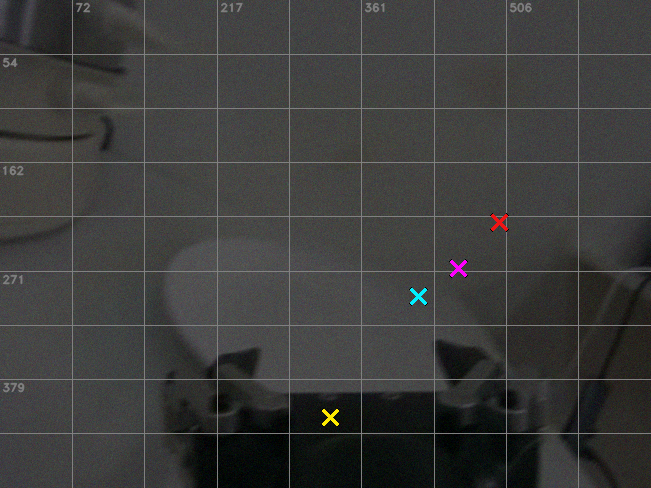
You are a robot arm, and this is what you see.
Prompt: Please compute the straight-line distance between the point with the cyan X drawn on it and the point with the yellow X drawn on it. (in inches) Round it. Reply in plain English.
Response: It comes to 21 inches.

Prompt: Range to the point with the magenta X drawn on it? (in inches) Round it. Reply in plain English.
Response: 29 inches or so.

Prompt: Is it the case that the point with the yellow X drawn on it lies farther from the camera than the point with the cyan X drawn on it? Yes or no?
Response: no

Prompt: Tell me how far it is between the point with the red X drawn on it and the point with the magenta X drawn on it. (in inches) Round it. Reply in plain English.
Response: approx 4 inches

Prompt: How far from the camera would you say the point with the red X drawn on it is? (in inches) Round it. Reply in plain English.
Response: Close to 28 inches.

